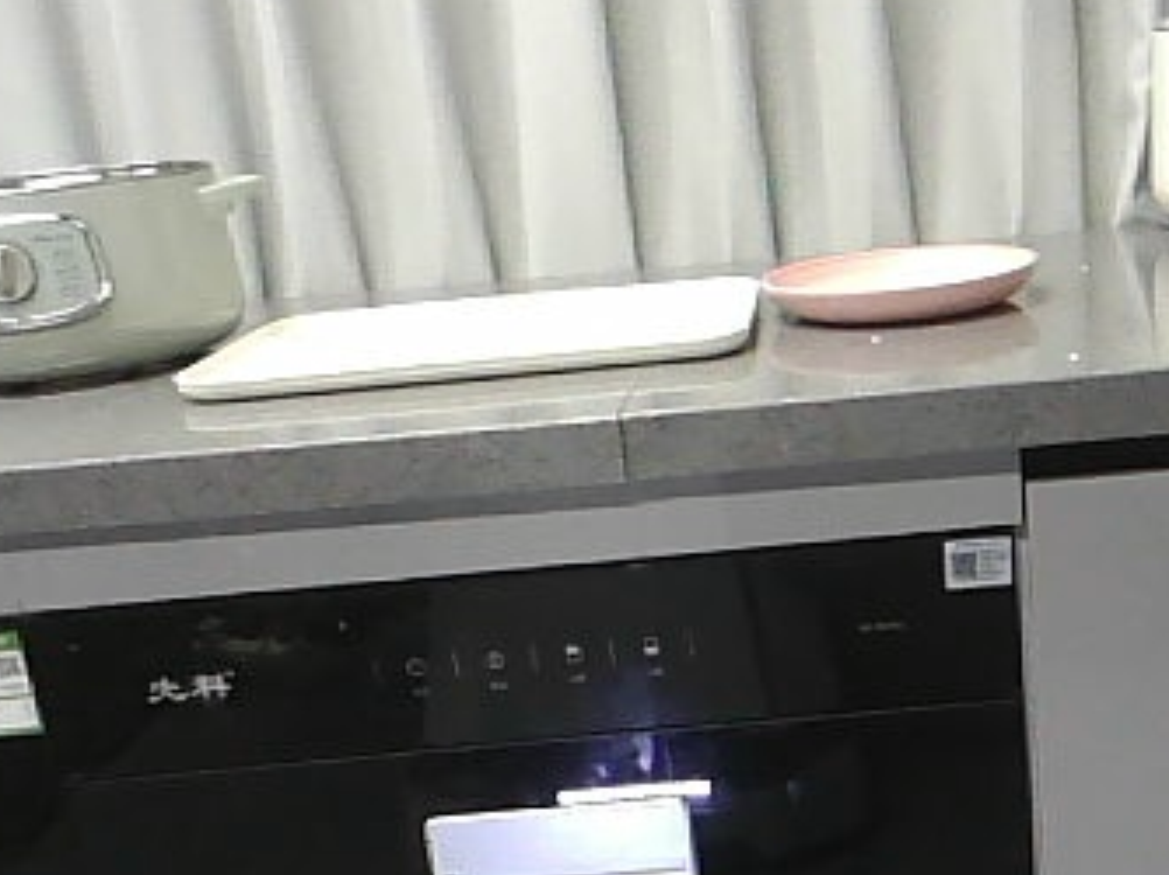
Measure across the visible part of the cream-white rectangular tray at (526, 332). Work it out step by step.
Real span ≈ 38.3 cm
Edges: (199, 361), (753, 312)
Apparent span = sqrt((753 - 199)^2 + (361 - 312)^2) = 556 px
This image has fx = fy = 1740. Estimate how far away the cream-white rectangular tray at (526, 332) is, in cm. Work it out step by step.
Depth = focal length * real span / apparent span = 1740 * 38.3 / 556 = 119.9 cm
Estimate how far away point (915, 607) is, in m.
1.045
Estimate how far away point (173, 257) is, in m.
1.238
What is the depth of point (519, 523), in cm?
102.0
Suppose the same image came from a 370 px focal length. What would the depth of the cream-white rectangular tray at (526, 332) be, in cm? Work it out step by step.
Depth = focal length * real span / apparent span = 370 * 38.3 / 556 = 25.5 cm
